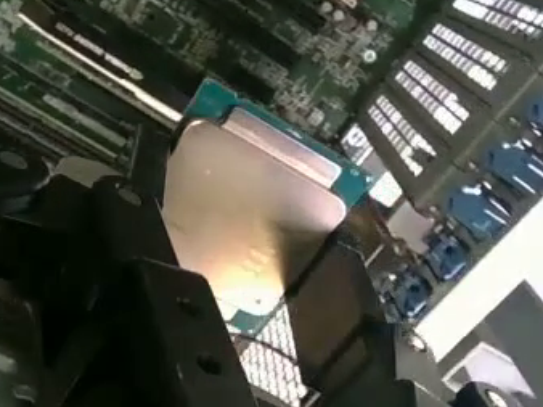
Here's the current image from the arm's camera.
The distance separating the cpu @ (246, 209) and point (463, 126) is roughly 128 mm.
Looking through the camera, point (463, 126) is about 242 mm away.
Point (236, 293) is at a depth of 153 mm.
The cpu @ (246, 209) lies at roughly 143 mm from the camera.
The camera's distance to point (336, 61) comes out to 323 mm.
Weighing point (432, 41) against point (371, 370) for camera distance, the nearer is point (371, 370).
